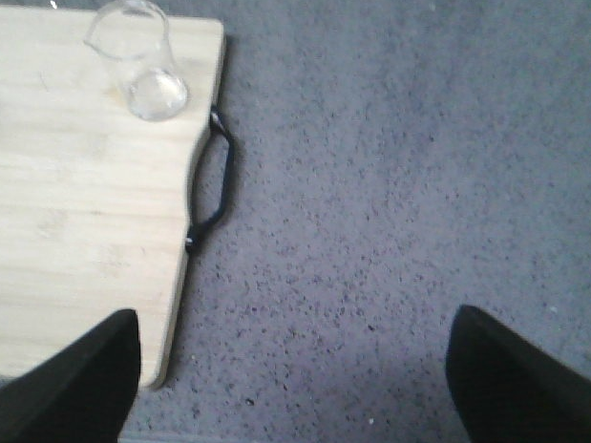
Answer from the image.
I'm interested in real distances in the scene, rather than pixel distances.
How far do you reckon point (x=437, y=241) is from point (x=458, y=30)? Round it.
21 centimeters
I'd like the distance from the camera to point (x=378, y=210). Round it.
32 centimeters
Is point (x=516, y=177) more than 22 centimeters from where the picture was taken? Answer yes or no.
Yes
